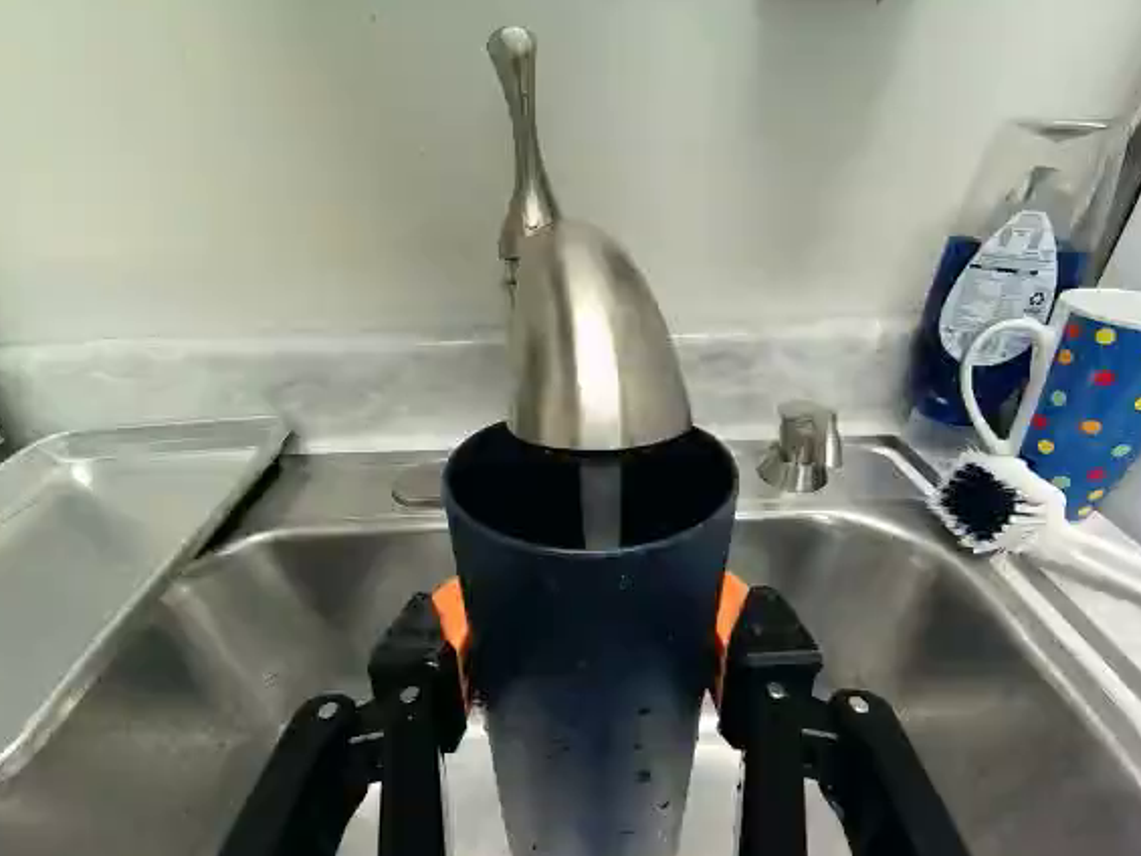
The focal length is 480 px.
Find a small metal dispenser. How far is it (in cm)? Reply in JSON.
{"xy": [802, 443], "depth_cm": 36.0}
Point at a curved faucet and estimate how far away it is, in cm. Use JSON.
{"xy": [594, 342], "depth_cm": 12.5}
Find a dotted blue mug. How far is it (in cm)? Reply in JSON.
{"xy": [1123, 402], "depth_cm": 28.2}
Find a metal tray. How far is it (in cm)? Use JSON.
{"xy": [83, 566], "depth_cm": 34.6}
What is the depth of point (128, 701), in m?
0.267
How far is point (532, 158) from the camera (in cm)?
26.5
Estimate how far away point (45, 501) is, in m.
0.398
